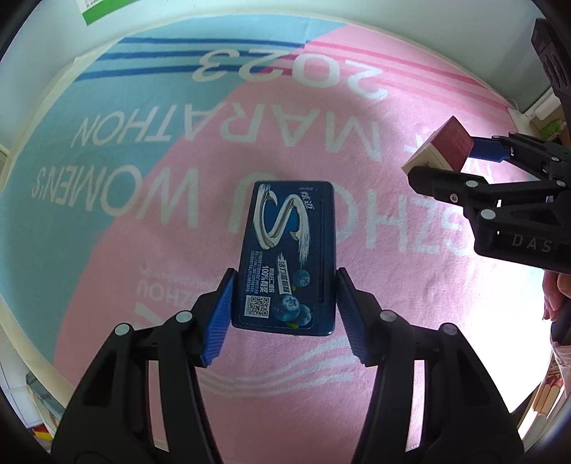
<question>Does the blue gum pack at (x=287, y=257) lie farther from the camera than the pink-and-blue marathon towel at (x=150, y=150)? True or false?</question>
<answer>false</answer>
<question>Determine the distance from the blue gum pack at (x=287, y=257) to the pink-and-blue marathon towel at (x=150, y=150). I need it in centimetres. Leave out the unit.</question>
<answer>15.7</answer>
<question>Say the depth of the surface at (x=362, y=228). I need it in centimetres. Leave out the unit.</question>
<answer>15.4</answer>
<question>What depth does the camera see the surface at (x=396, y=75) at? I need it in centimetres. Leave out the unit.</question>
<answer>21.1</answer>
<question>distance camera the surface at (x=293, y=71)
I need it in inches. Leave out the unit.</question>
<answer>7.7</answer>
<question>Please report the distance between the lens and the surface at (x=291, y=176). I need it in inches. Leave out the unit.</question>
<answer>6.4</answer>
